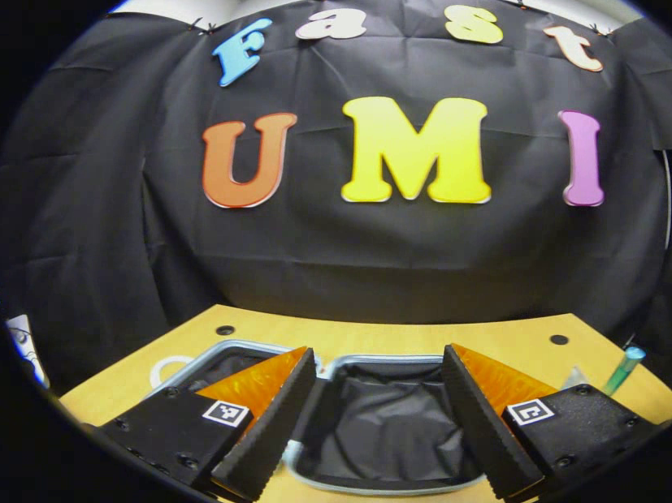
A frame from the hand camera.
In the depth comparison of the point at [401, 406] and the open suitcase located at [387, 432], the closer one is the open suitcase located at [387, 432].
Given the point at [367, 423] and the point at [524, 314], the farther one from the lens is the point at [524, 314].
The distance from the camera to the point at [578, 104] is 0.31 metres.
